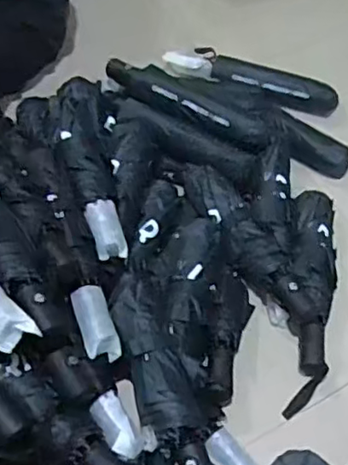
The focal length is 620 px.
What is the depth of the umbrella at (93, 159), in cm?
84.4
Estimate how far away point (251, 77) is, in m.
1.056
